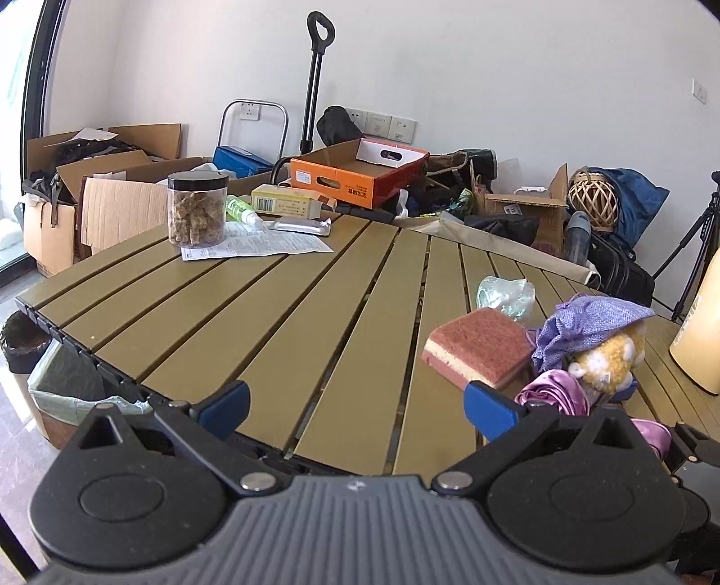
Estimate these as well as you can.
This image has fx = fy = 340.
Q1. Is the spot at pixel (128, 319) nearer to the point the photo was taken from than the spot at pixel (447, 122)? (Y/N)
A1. Y.

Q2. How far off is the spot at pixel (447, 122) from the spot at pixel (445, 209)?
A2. Around 50.3cm.

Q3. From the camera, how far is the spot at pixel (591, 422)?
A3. 7.3cm, roughly.

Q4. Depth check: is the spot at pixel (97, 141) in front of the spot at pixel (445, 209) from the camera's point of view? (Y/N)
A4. N.

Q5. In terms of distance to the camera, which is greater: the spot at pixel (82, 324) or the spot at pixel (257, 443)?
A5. That's the spot at pixel (82, 324).

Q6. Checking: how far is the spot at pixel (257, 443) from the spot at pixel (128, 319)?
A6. It comes to 17.9cm.

